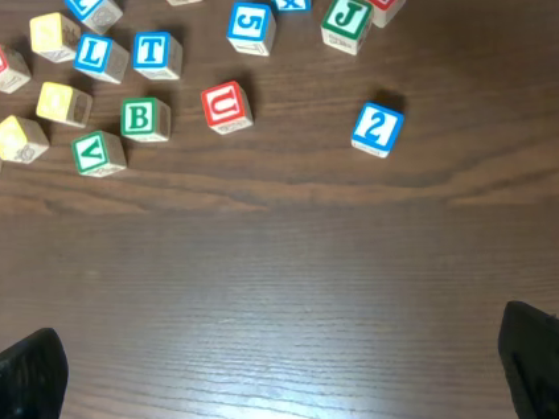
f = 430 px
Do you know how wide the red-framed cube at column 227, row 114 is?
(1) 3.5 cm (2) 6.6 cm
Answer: (1) 3.5 cm
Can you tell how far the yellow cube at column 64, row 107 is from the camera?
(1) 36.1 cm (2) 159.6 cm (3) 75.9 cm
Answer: (1) 36.1 cm
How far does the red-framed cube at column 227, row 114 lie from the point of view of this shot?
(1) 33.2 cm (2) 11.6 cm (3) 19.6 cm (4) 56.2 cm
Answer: (1) 33.2 cm
